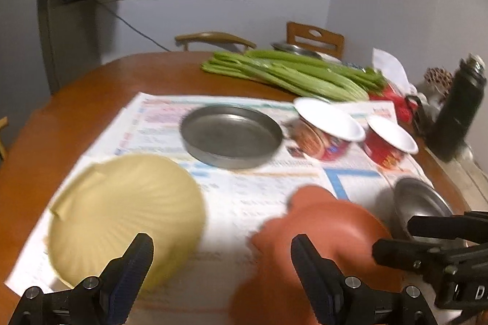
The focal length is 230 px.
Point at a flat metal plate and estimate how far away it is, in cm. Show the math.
Position in the image: (232, 139)
Edges: (179, 130), (281, 145)
Apparent size = sqrt((281 - 179)^2 + (145 - 130)^2) = 103 px
Actual size ≈ 13.9 cm
Distance from the camera = focal length * actual size / apparent size = 230 * 13.9 / 103 = 31.0 cm
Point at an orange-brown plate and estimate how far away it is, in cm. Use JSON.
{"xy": [354, 246], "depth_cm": 18.7}
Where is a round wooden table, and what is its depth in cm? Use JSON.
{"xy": [82, 103], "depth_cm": 36.9}
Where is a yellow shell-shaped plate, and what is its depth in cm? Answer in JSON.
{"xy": [127, 215], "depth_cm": 19.4}
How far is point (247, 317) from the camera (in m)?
0.127
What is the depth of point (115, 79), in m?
0.465
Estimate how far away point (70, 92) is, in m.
0.409
